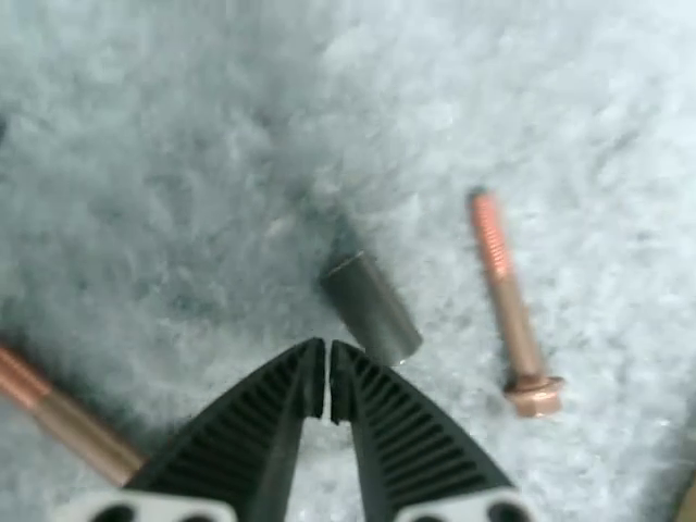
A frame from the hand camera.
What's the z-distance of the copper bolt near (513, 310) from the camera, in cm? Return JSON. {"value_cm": 16.0}
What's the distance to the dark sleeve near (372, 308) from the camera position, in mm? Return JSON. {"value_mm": 144}
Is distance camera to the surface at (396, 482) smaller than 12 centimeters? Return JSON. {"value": true}
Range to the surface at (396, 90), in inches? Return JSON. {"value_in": 6.4}
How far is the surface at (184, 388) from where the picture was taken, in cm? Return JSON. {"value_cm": 13.6}
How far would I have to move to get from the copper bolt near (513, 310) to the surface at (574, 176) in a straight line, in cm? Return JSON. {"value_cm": 6.0}
